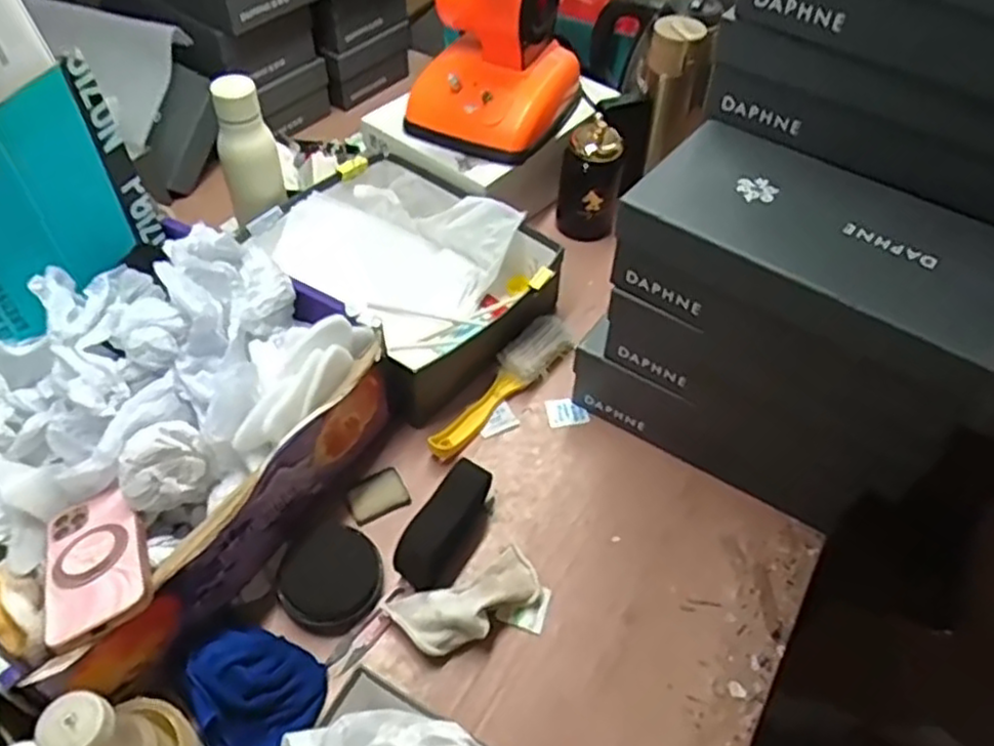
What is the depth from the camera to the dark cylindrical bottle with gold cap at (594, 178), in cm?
95.6
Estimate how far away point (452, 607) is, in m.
0.65
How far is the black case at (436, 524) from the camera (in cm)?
71.3
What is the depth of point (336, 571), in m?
0.66
